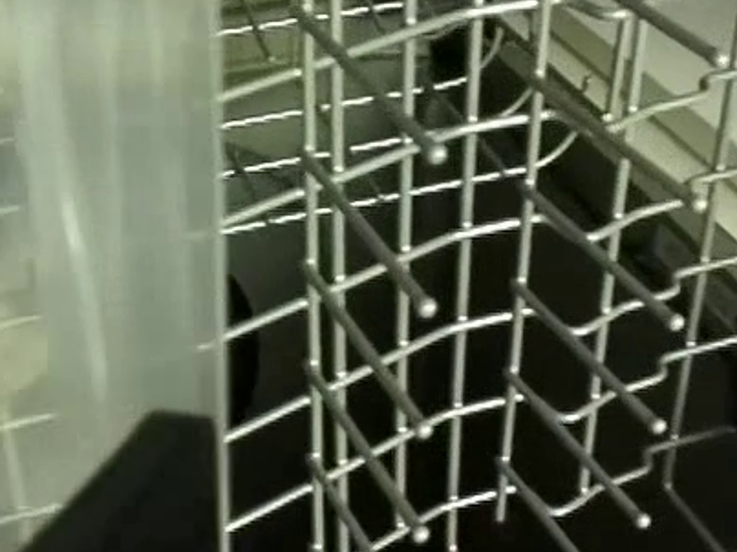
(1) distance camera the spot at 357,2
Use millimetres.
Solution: About 406 millimetres
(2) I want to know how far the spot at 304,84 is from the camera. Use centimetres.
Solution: About 39 centimetres
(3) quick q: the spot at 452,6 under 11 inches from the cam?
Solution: Nope
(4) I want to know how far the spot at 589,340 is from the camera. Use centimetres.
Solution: About 52 centimetres
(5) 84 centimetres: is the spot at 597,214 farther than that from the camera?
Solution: Nope
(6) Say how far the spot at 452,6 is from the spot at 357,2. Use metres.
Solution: About 0.03 metres
